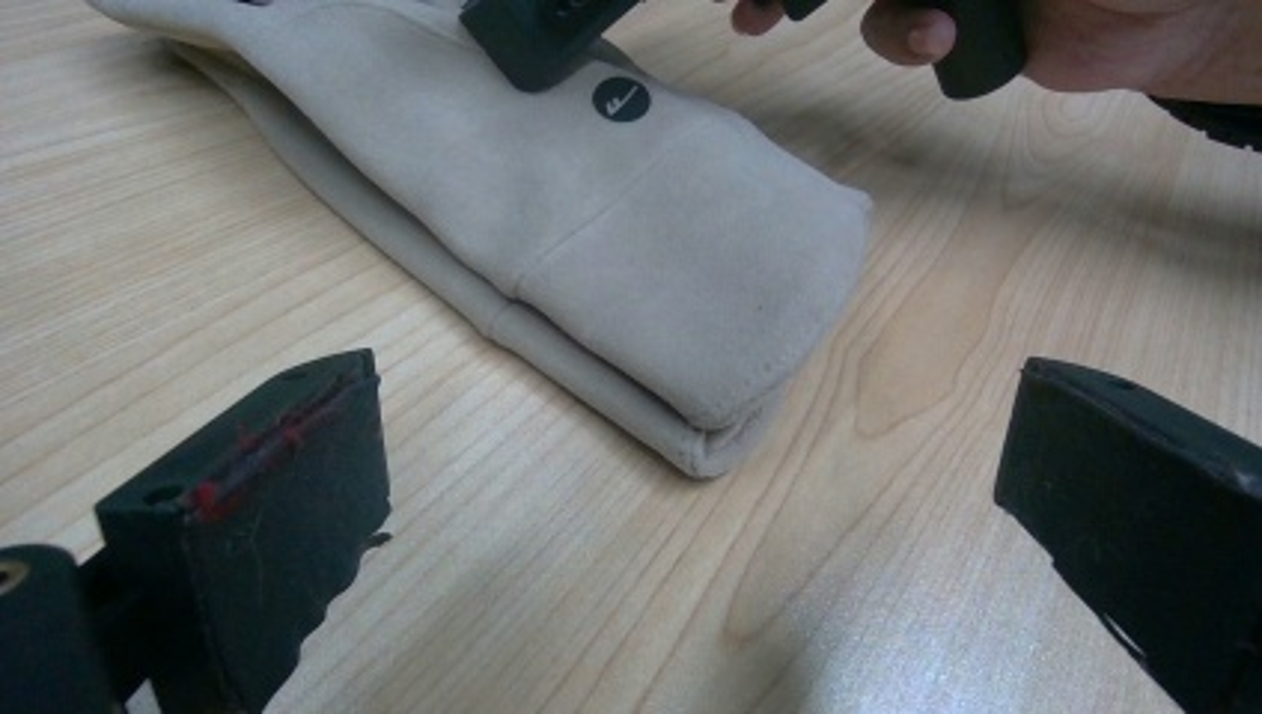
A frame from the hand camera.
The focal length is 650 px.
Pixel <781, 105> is 0 mm above the table.
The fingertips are 27 mm off the table.
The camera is 115 mm above the table.
